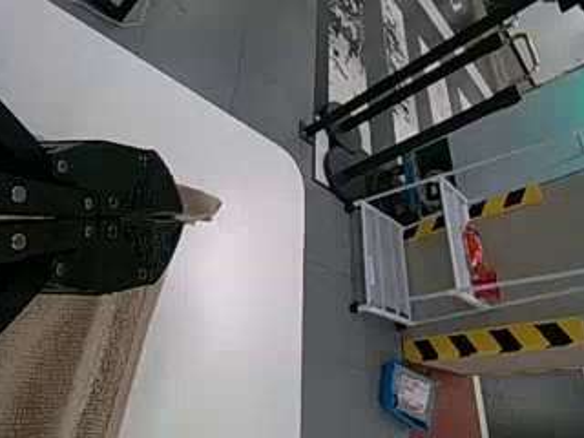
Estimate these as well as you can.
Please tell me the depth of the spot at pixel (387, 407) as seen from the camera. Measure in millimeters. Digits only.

1661

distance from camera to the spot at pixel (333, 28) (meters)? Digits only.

2.540

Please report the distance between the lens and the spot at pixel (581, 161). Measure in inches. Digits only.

66.5

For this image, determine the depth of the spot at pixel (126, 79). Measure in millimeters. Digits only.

302

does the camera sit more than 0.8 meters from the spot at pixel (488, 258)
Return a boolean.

true

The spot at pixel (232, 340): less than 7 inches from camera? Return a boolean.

false

